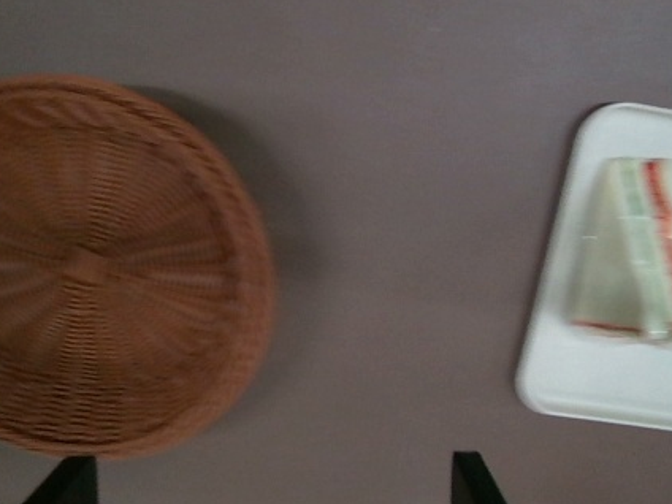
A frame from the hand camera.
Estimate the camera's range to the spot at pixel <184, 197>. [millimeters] Roughly 474 millimeters.
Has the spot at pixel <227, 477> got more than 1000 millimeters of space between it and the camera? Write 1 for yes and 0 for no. 0
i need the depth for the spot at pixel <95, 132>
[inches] Roughly 18.1 inches.
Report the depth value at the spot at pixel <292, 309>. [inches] Roughly 20.3 inches.
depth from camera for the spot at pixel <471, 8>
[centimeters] Roughly 44.3 centimeters.
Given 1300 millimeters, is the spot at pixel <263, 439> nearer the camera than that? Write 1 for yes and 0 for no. 1
